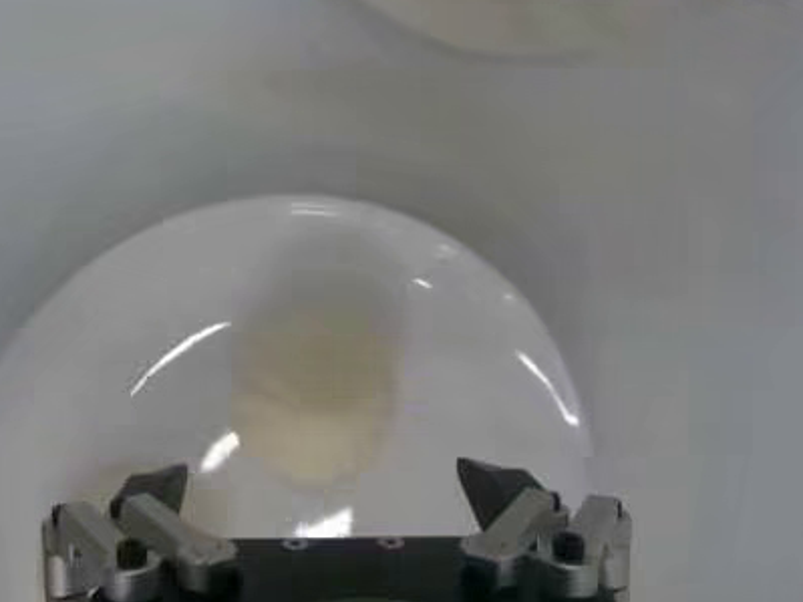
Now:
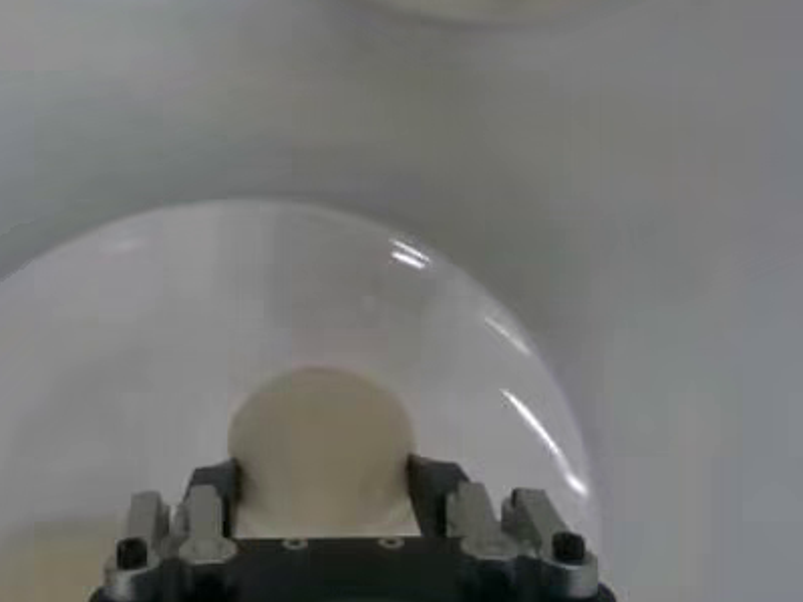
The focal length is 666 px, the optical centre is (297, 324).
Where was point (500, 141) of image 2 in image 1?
[516, 156]
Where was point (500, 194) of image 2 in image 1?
[515, 200]
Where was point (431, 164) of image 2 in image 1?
[458, 172]
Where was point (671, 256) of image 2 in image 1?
[658, 260]
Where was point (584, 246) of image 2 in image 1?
[585, 248]
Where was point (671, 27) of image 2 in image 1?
[661, 65]
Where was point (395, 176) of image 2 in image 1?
[428, 181]
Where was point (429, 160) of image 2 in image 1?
[457, 169]
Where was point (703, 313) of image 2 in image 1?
[685, 310]
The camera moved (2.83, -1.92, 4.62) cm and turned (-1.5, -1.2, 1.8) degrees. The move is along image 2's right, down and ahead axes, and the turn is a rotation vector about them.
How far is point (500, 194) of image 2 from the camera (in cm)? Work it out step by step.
Match in image 1: (515, 200)
Lens distortion: small
Without the rotation = (515, 200) rotated by (1.5, 1.2, -1.8) degrees = (527, 174)
Shift in x = 527 − 500 = 27 px
Pixels from centre = 527 − 297 = 230 px
Depth = (focal length × move right − pixels from centre × move ahead) ÷ shift = (666 × 2.83 − 230 × 4.62) ÷ 27 = (1884.78 − 1062.6) ÷ 27 = 822.18 ÷ 27 = 30.5 cm
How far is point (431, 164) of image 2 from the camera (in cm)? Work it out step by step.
Match in image 1: (458, 172)
Lens distortion: small
Without the rotation = (458, 172) rotated by (1.5, 1.2, -1.8) degrees = (469, 147)
Shift in x = 469 − 431 = 38 px
Pixels from centre = 469 − 297 = 172 px
Depth = (focal length × move right − pixels from centre × move ahead) ÷ shift = (666 × 2.83 − 172 × 4.62) ÷ 38 = (1884.78 − 794.64) ÷ 38 = 1090.14 ÷ 38 = 28.7 cm
